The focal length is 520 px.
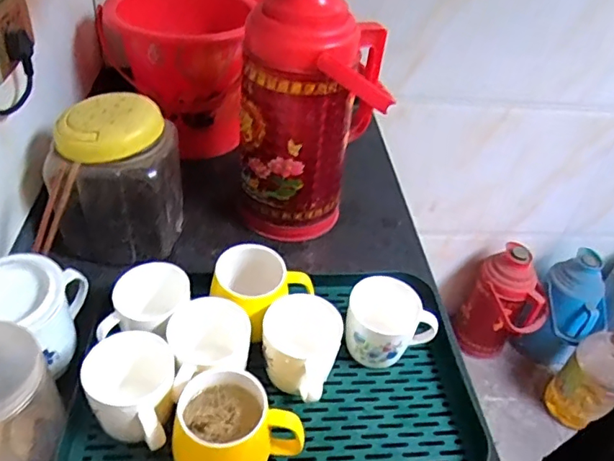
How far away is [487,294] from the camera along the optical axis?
1.41 meters

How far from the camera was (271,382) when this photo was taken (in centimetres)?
58.7

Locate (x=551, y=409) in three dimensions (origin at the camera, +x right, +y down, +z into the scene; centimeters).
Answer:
(68.4, 50.2, 144.5)

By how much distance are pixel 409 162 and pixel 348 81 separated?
2.364ft

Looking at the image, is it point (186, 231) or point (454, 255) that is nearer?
point (186, 231)

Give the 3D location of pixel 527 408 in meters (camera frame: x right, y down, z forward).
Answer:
(0.616, 0.496, 1.440)

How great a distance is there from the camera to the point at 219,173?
100.3 centimetres

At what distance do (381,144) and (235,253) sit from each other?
1.672ft

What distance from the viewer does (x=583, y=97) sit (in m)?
1.19

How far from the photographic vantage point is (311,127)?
2.237ft

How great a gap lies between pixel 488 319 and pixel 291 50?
109.4cm

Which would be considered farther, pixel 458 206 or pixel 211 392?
pixel 458 206

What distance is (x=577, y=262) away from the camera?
1.40 m

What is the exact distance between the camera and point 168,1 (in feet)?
2.88

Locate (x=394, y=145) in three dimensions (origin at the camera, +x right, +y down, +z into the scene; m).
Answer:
(0.219, -0.213, 1.284)

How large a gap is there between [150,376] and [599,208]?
51.82 inches

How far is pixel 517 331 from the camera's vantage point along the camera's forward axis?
4.667 ft

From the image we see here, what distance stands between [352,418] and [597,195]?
115.1 cm

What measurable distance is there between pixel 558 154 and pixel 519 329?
1.589ft

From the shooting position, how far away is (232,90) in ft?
2.81

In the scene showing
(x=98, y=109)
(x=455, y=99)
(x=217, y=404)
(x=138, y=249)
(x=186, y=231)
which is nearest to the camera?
(x=217, y=404)

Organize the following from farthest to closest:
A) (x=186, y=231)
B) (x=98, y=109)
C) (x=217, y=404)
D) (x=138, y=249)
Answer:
(x=186, y=231), (x=138, y=249), (x=98, y=109), (x=217, y=404)

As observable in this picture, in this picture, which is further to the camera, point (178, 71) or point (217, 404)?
point (178, 71)
